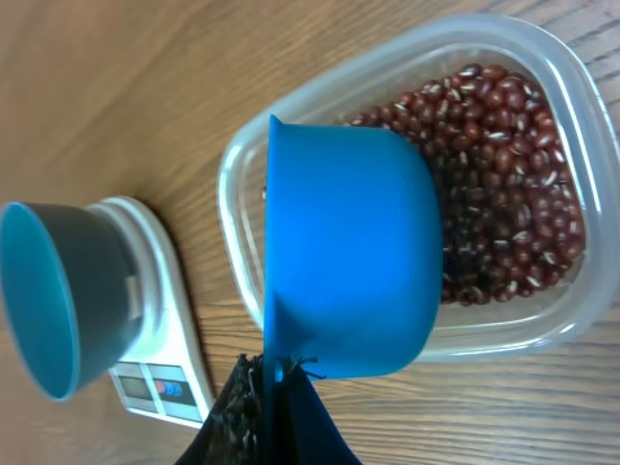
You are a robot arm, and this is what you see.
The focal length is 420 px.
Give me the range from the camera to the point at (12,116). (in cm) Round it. 56 cm
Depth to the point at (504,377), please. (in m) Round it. 0.22 m
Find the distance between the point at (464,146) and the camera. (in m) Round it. 0.16 m
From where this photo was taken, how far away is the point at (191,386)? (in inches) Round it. 14 in
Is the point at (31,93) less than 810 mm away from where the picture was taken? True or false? True
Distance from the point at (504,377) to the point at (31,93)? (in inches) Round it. 23 in
